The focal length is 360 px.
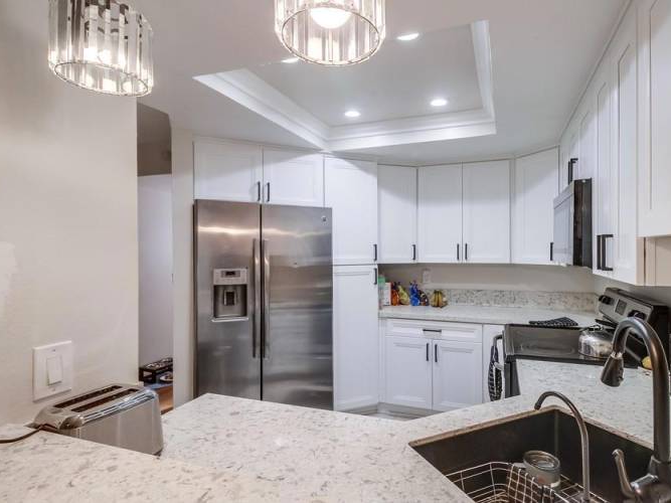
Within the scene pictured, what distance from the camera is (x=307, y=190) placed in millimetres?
3001

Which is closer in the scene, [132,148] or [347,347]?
[132,148]

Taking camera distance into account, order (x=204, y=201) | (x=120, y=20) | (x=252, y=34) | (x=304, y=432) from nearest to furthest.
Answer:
1. (x=120, y=20)
2. (x=304, y=432)
3. (x=252, y=34)
4. (x=204, y=201)

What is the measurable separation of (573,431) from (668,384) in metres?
0.65

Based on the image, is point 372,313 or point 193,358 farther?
point 372,313

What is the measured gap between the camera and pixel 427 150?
3.01m

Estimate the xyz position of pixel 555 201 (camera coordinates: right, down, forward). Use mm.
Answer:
(1456, -328, 2267)

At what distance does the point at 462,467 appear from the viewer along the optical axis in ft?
3.47

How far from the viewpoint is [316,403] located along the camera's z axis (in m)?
2.89

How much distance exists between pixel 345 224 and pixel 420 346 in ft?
4.08

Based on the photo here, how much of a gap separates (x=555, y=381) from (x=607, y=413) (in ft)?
1.05

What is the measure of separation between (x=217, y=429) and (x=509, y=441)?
0.92m

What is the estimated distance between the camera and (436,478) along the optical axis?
0.76 m

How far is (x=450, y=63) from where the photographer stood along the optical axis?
195cm

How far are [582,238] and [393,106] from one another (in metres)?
1.53

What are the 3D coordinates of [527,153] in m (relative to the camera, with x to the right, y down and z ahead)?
(1.65, -0.84, 2.97)

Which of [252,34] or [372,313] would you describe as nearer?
[252,34]

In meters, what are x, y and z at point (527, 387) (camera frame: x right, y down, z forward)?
(0.79, 0.56, 1.41)

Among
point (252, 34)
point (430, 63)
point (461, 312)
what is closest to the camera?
point (252, 34)

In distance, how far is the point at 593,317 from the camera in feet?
9.22

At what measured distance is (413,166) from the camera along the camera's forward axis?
345 centimetres

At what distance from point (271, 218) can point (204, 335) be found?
3.08 ft

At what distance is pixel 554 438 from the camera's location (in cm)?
120
